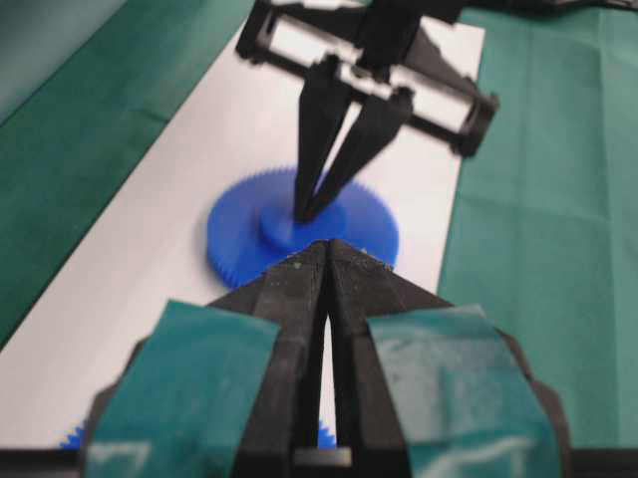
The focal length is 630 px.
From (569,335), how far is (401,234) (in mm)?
113

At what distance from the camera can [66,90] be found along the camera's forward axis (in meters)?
0.471

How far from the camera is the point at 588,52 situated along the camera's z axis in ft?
1.884

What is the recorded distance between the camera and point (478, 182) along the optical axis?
43.7cm

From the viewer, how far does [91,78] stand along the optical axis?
484mm

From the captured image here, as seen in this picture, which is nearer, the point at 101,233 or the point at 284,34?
the point at 101,233

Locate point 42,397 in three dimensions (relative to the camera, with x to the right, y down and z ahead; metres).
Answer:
(-0.127, 0.079, 0.303)

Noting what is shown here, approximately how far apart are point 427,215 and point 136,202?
0.184 meters

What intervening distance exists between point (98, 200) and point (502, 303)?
25.3cm

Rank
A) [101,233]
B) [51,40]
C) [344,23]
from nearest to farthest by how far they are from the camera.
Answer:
1. [344,23]
2. [101,233]
3. [51,40]

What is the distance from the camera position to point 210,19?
558mm

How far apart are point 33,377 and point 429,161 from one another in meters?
0.286

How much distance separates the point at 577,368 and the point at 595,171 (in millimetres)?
176

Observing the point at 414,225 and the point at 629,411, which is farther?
the point at 414,225

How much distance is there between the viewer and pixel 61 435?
29.1 centimetres

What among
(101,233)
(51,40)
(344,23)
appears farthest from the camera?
(51,40)

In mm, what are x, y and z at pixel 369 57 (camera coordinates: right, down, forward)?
(31, -88, 316)

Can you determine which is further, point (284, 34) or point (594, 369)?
point (284, 34)

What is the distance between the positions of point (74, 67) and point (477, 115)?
12.66 inches

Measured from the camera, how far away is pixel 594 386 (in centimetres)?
33.4

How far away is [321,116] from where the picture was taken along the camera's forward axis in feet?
1.071

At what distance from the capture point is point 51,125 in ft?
1.450

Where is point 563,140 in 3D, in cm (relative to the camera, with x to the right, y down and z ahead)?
(19.3, -7.1, 47.9)
